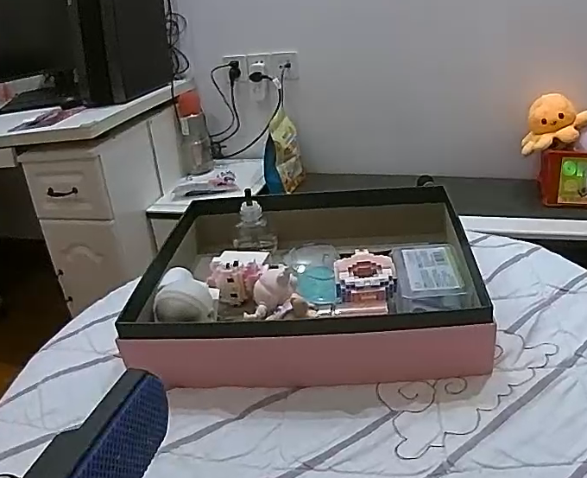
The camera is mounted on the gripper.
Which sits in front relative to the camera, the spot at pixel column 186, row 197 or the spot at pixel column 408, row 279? The closer one is the spot at pixel column 408, row 279.
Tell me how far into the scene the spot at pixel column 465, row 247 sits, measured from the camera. Maybe 43.9 cm.
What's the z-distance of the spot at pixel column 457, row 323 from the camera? 35.4 cm.
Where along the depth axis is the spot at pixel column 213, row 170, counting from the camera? 167.5 cm from the camera.
